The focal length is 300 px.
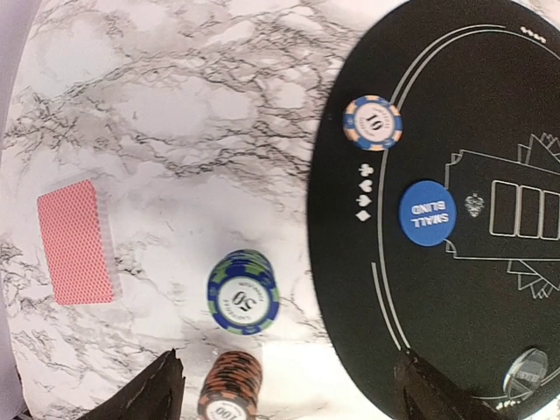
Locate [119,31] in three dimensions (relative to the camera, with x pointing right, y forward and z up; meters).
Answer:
(-0.149, 0.201, 0.165)

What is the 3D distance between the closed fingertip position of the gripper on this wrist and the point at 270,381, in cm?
13.9

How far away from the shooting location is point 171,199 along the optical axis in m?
0.205

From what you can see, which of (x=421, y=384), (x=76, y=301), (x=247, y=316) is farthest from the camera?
(x=76, y=301)

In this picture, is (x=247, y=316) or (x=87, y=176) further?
(x=87, y=176)

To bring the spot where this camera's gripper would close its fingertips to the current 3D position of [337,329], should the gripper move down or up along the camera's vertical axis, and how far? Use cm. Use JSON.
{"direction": "down", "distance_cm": 3.1}

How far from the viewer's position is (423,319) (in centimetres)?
20.7

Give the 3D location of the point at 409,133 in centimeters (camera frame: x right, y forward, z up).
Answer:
(9.3, 20.4, 6.2)

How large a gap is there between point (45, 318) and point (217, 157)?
0.227 m

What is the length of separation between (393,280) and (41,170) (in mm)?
313

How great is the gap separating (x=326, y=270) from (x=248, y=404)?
0.106 metres

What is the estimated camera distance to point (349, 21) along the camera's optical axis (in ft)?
0.672

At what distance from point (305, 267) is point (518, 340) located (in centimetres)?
23.1

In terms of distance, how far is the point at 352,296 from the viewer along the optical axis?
0.674 ft

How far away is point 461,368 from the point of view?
208 mm

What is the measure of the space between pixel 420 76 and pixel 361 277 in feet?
0.545

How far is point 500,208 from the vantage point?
207 mm

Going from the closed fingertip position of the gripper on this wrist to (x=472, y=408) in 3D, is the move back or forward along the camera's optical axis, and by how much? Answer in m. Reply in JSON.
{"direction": "back", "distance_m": 0.041}

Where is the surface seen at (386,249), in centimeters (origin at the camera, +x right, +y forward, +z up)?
(7.3, 20.5, -2.5)

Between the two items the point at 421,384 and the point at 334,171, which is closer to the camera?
the point at 421,384

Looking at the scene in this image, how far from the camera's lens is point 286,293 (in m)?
0.207

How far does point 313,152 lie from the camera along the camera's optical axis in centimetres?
20.4

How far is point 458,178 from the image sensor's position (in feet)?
0.674

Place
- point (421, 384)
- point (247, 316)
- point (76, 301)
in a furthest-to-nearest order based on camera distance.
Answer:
point (76, 301) → point (247, 316) → point (421, 384)

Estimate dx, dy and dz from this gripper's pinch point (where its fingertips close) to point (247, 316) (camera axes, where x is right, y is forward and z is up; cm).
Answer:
(-2.2, 5.9, -0.1)

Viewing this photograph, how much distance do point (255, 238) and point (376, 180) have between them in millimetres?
96

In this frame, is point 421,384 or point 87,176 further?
point 87,176
